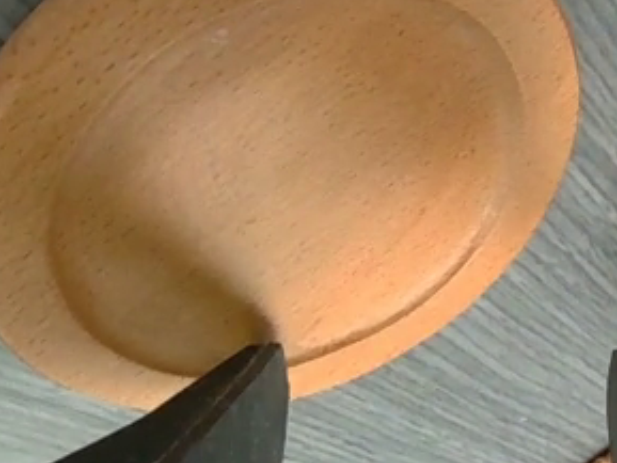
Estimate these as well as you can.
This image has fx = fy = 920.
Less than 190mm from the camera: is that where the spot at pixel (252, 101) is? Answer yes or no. yes
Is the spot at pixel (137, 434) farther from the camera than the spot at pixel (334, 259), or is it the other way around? That's the spot at pixel (334, 259).
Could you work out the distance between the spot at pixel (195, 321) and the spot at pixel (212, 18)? The distance is about 50mm.
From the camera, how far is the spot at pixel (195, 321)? Close to 142mm.
